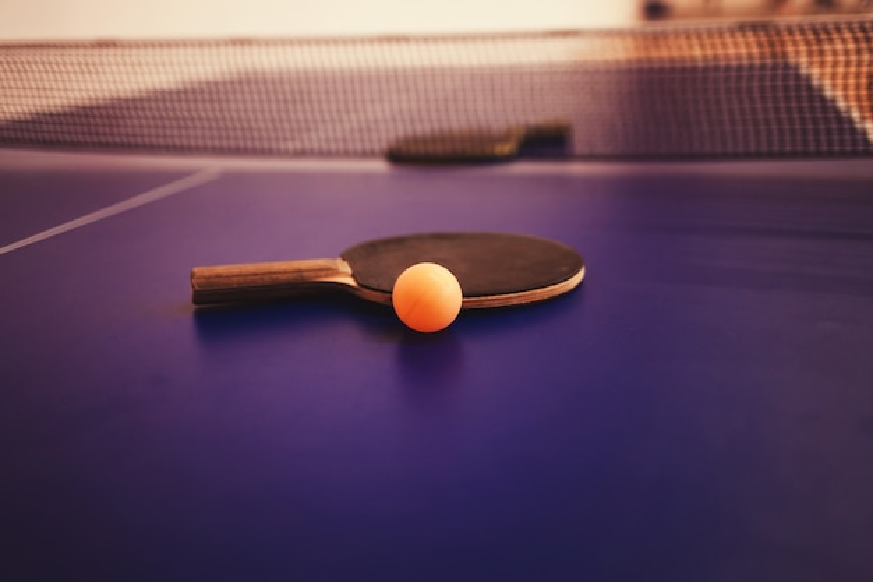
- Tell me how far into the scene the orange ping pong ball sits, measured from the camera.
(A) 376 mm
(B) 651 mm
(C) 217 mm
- (B)
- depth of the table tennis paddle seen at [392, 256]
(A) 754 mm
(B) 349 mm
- (A)
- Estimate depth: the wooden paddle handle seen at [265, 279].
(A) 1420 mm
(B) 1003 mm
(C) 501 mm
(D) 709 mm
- (D)
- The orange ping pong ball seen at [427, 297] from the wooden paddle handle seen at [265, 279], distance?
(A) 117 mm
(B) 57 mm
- (A)
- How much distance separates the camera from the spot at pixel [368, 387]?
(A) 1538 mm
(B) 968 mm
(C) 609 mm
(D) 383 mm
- (C)
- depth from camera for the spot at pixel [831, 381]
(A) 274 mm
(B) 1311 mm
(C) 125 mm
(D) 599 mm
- (D)
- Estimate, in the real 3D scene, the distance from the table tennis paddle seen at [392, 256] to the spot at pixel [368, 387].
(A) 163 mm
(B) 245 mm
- (A)
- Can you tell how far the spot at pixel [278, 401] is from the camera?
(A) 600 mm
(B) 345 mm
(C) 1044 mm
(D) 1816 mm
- (A)
